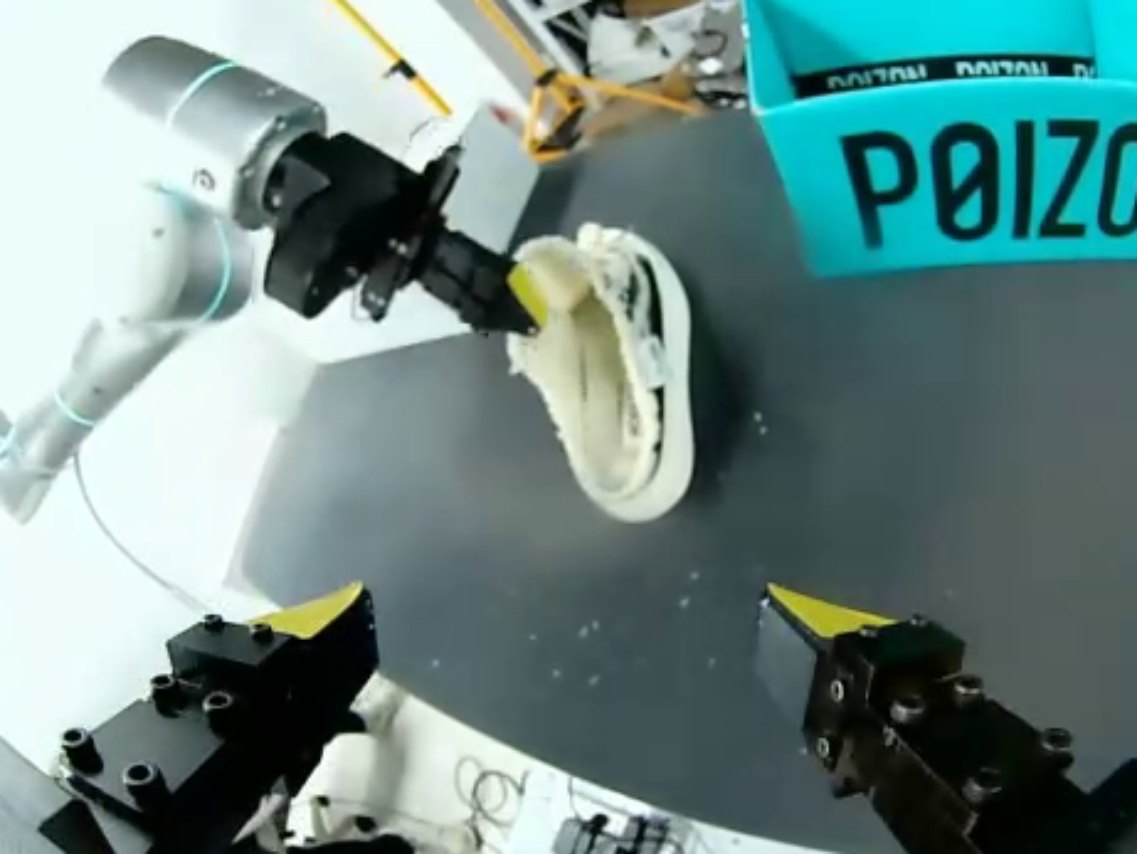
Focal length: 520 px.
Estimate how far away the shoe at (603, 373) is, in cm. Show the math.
True span ≈ 12.0 cm
Opposite edges: (524, 375), (689, 372)
Span in pixels = √((689 - 524)² + (375 - 372)²) = 165 px
Distance = focal length · true span / span in pixels = 520 · 12.0 / 165 = 37.8 cm
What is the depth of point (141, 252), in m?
0.237
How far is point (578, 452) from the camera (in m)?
0.354
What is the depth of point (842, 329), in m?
0.336
